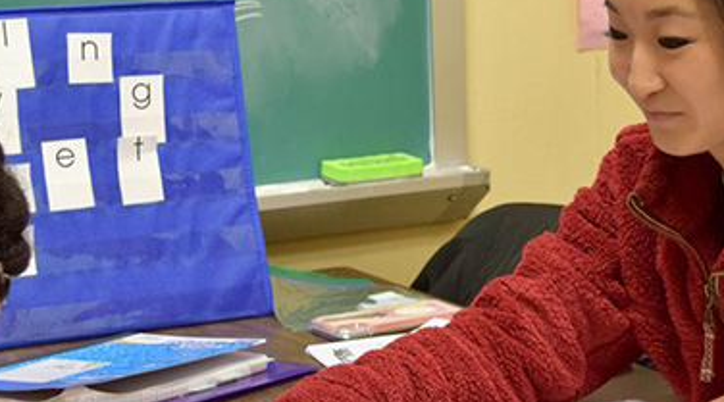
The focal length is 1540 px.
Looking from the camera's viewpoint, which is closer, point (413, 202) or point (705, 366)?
point (705, 366)

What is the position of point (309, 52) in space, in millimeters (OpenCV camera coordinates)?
(-87, -244, 2542)

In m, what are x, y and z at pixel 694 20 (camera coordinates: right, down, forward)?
(0.30, -0.16, 1.40)

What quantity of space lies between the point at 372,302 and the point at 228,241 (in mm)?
211

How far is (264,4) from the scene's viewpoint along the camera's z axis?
249 centimetres

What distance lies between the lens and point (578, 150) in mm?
2861

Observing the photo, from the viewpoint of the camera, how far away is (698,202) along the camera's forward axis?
5.05 feet

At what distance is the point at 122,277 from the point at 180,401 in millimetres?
433

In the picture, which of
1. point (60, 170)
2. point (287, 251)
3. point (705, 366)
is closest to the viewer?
point (705, 366)

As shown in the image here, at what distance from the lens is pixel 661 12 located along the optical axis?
1.41 metres

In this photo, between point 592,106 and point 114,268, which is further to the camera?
point 592,106

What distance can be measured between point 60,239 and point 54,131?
0.45 ft

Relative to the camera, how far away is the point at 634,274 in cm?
159

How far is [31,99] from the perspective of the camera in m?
1.97

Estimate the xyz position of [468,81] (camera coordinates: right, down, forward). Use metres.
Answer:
(0.19, -0.21, 2.71)

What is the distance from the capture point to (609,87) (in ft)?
9.35

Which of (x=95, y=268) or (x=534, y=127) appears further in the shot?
(x=534, y=127)

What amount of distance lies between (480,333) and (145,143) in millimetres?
673

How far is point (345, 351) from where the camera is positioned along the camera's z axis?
1.82 metres

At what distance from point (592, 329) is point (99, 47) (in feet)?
2.62

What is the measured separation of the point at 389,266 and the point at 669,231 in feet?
4.05

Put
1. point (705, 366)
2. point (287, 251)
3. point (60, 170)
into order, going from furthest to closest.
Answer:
point (287, 251) > point (60, 170) > point (705, 366)

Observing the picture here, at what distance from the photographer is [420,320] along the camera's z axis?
76.4 inches
